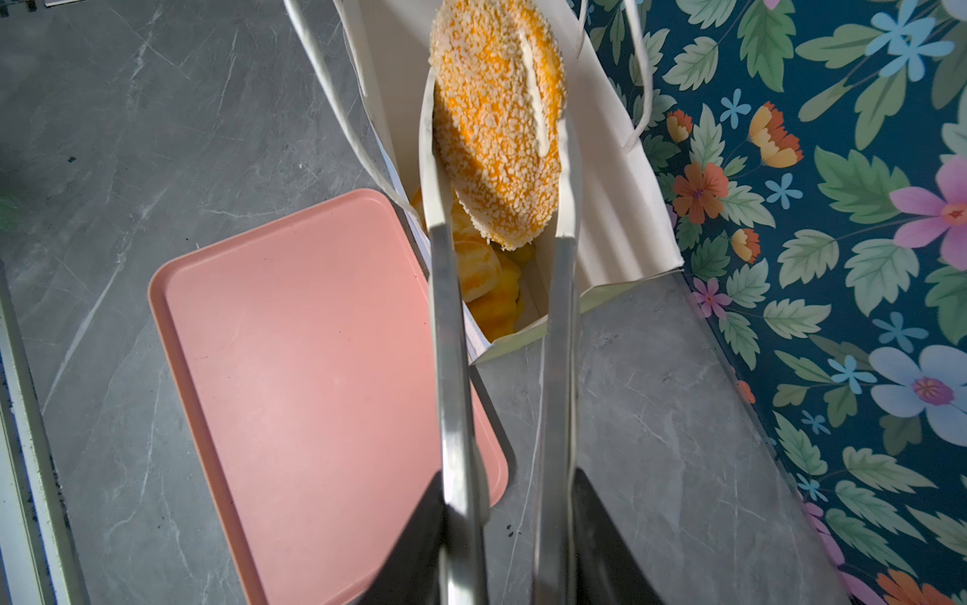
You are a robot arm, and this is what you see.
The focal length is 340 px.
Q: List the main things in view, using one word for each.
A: Bread, bag, tray, gripper, countertop, flowers
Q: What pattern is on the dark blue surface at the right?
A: Colourful flowers and leaves
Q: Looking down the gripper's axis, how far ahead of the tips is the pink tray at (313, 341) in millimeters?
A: About 263 mm along the axis.
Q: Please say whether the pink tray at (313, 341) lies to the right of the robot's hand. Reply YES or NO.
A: NO
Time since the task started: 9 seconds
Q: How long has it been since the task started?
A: 9 seconds
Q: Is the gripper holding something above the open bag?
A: Yes, the gripper is holding an item over the bag.
